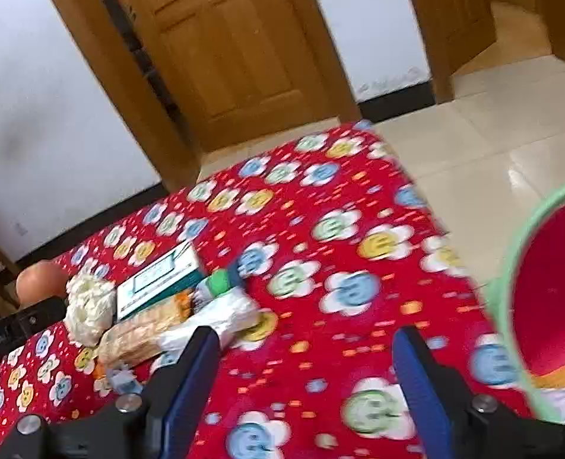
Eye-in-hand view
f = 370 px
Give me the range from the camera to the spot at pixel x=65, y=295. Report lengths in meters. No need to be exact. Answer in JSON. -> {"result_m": 0.41}
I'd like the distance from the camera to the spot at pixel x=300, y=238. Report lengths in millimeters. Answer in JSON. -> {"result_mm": 305}
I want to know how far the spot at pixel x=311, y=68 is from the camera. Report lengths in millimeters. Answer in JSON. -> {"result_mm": 1558}
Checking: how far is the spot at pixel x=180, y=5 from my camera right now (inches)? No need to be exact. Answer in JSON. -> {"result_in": 57}
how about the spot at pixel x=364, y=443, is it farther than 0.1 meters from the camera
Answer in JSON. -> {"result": true}
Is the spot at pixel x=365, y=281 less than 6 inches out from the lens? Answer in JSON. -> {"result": false}
